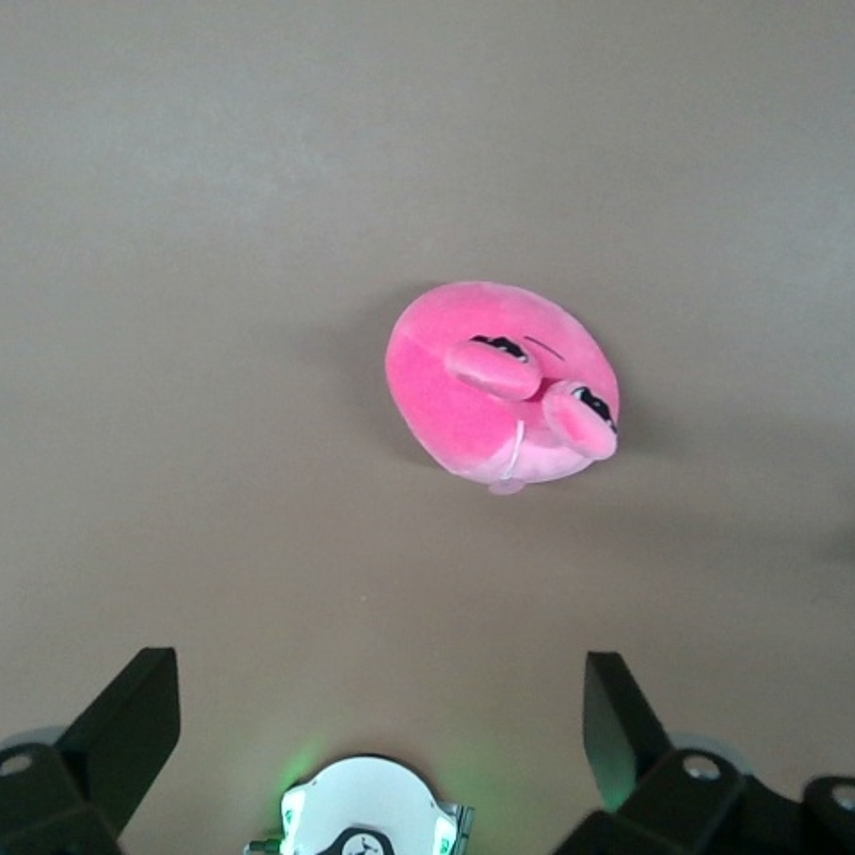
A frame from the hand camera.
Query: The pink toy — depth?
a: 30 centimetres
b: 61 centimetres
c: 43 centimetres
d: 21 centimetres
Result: c
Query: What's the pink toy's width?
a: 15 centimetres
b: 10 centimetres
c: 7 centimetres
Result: a
